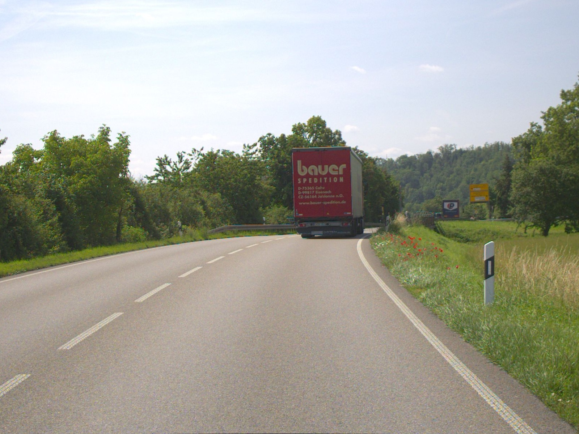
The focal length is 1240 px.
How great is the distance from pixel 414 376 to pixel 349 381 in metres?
0.66

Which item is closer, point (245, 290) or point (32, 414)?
point (32, 414)

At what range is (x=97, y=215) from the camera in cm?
5187

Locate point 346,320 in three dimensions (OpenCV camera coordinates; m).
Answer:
(0.71, 1.29, 15.49)

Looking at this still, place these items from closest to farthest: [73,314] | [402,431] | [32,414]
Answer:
1. [402,431]
2. [32,414]
3. [73,314]

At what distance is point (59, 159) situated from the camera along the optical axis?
53.9m

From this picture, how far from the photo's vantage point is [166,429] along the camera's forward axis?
8.23m

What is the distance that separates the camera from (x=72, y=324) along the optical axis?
49.4ft

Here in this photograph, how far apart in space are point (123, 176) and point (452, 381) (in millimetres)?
44938

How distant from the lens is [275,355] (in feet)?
39.8

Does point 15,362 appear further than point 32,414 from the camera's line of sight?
Yes

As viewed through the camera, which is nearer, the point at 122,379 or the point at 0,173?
the point at 122,379

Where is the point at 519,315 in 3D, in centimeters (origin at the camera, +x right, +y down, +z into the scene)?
(268, 114, 1451)

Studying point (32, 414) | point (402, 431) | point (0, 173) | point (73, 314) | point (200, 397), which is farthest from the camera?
point (0, 173)

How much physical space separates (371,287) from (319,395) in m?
11.7

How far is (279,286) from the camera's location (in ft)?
70.7

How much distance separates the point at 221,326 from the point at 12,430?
22.3 feet

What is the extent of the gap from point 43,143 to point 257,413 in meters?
47.4

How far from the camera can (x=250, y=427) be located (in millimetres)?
8270

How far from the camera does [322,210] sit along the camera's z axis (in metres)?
53.1

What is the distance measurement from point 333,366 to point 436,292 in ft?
24.0

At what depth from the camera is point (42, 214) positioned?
41.2m

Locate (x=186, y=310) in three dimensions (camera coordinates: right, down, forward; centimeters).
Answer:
(-142, 128, 1700)
